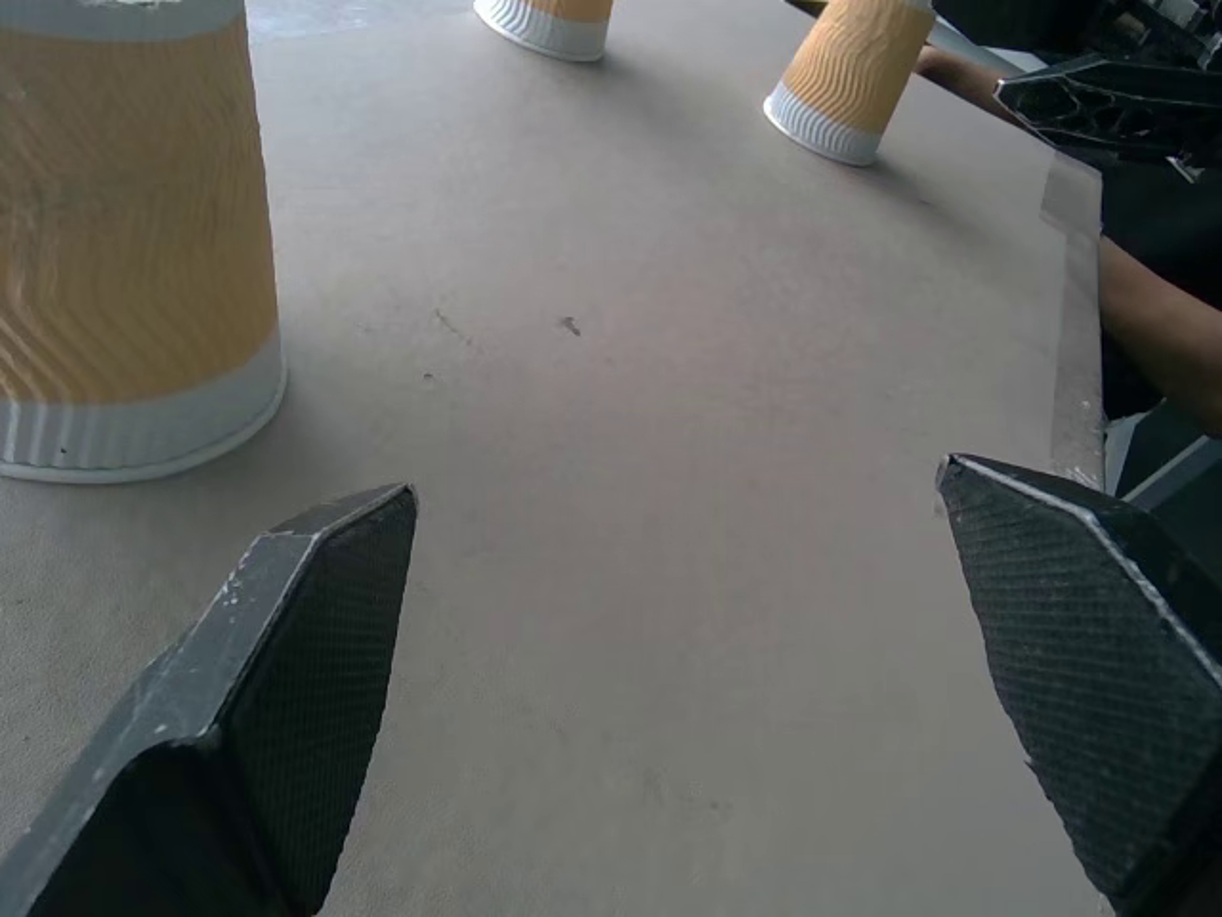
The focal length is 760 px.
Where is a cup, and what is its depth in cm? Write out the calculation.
Location: (833, 104)
Edges: (802, 45), (902, 89)
Apparent span = sqrt((902 - 802)**2 + (89 - 45)**2) = 109 px
True span ~ 5.7 cm
Depth = focal length * true span / apparent span = 760 * 5.7 / 109 = 39.7 cm
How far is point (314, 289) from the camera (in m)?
0.196
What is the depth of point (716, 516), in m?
0.191
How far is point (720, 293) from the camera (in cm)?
26.9
